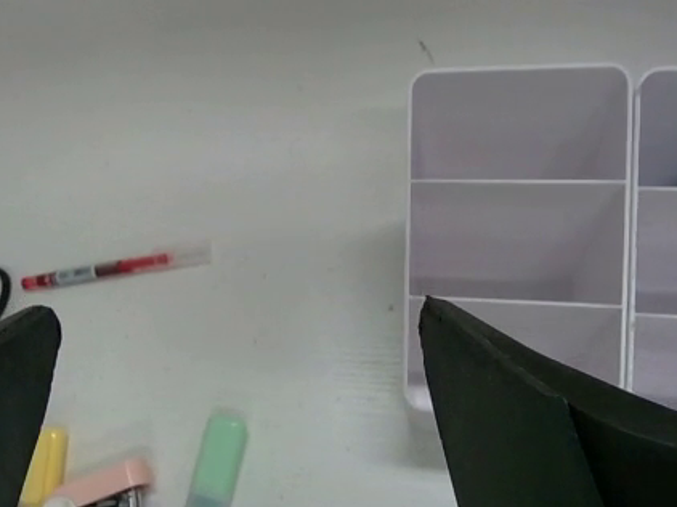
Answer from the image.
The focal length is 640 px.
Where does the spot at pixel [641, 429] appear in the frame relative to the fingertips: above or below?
Below
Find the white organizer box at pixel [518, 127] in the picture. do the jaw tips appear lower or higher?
Lower
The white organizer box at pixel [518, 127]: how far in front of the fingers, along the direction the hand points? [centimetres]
Approx. 16.1 centimetres
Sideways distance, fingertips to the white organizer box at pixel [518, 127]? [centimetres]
13.5 centimetres to the right
